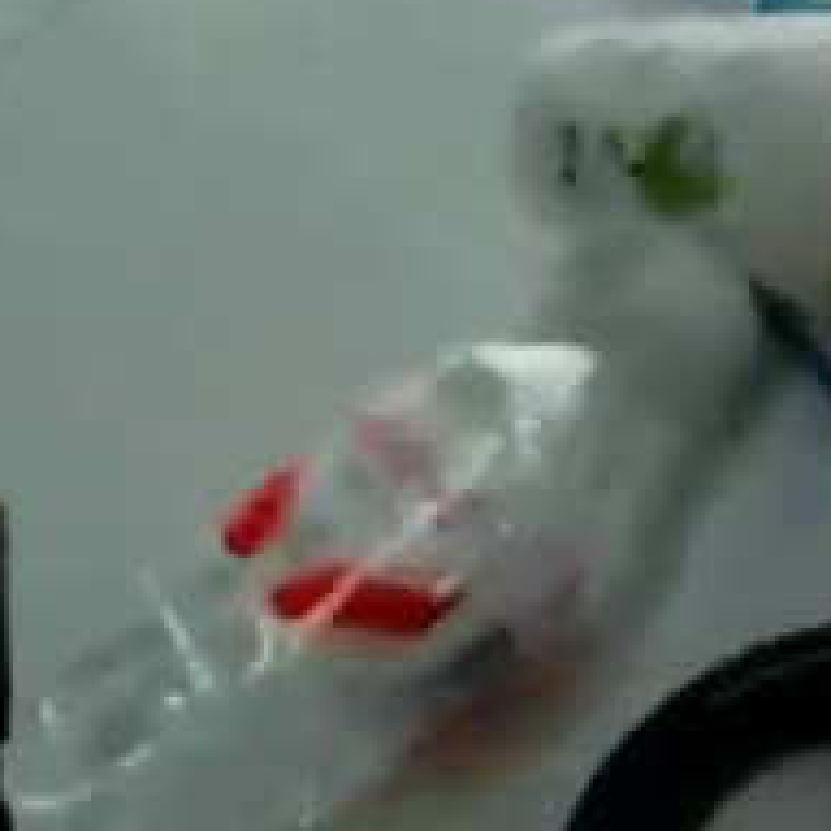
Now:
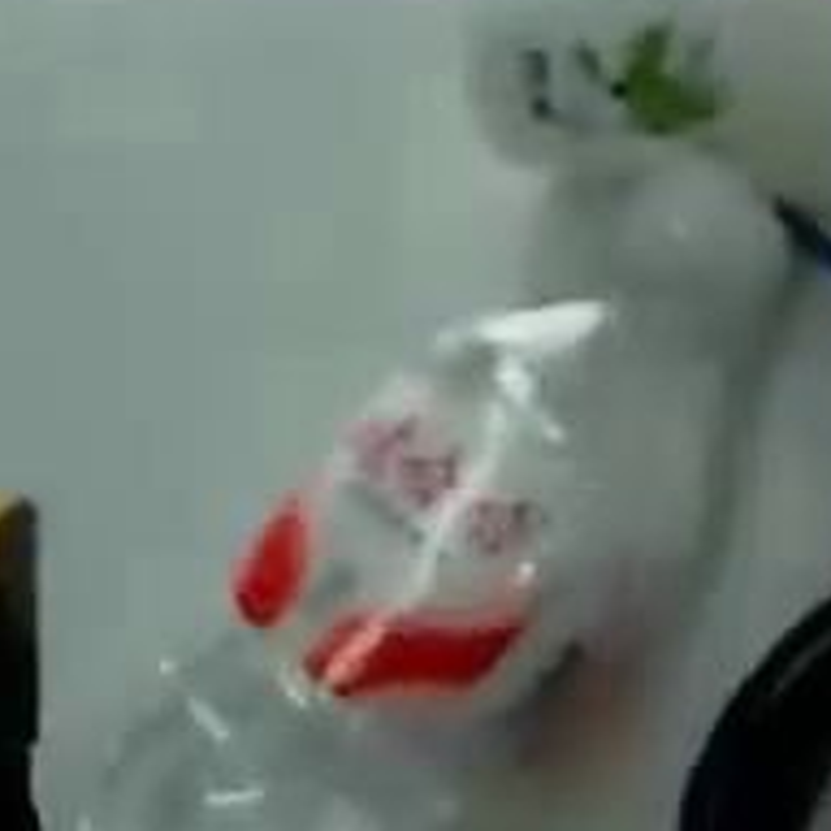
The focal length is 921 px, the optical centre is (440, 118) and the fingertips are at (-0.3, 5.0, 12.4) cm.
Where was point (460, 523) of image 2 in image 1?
[431, 504]
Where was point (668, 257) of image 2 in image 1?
[651, 323]
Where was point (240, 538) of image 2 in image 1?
[236, 489]
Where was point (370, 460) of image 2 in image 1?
[361, 439]
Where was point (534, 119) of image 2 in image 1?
[560, 184]
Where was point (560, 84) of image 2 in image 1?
[586, 158]
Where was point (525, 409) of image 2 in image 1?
[504, 424]
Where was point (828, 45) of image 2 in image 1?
[820, 161]
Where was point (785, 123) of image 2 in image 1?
[775, 223]
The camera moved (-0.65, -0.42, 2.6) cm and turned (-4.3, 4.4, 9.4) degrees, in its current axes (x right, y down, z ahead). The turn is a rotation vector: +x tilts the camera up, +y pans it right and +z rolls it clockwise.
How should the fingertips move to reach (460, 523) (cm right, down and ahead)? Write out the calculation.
Same point in image 1: (431, 504)
Lens distortion: significant, but it mostly cancels in the depth
Without the rotation = (431, 504) rotated by (4.3, -4.4, -9.4) degrees = (418, 428)
Shift in y = 428 - 523 = -95 px
Pixels from centre = 428 - 118 = 310 px
Depth = (focal length * move down - pixels from centre * move ahead) / shift = (921 * (-0.42) - 310 * 2.6) / (-95) = (-386.82 - 806) / (-95) = -1192.82 / (-95) = 12.6 cm
Right of the camera ≈ 0.3 cm
Down from the camera ≈ 5.9 cm
From the fingertips = (right, down, depth) - fingertips = (0.3, 5.9, 12.6) - (-0.3, 5.0, 12.4) = (0.6, 0.9, 0.2) cm
Between the fingers? yes
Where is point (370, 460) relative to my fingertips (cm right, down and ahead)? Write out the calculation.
Same point in image 1: (361, 439)
Lens distortion: significant, but it mostly cancels in the depth
Without the rotation = (361, 439) rotated by (4.3, -4.4, -9.4) degrees = (339, 380)
Shift in y = 380 - 460 = -80 px
Pixels from centre = 380 - 118 = 262 px
Depth = (focal length * move down - pixels from centre * move ahead) / shift = (921 * (-0.42) - 262 * 2.6) / (-80) = (-386.82 - 681.2) / (-80) = -1068.02 / (-80) = 13.4 cm
Right of the camera ≈ -1.1 cm
Down from the camera ≈ 5.2 cm
From the fingertips = (right, down, depth) - fingertips = (-1.1, 5.2, 13.4) - (-0.3, 5.0, 12.4) = (-0.8, 0.2, 1.0) cm
Between the fingers? maybe
